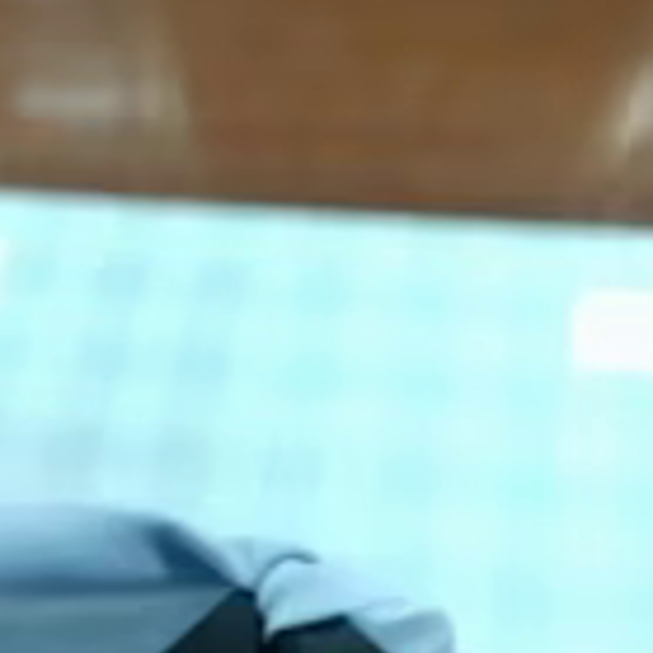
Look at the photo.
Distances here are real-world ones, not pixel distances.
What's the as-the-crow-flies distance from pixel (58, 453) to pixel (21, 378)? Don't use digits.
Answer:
Seven centimetres.
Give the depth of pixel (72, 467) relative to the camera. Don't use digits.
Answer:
Seventy-four centimetres.
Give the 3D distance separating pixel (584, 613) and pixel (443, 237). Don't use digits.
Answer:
Thirty-one centimetres.
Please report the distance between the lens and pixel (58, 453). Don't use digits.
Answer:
Seventy-four centimetres.
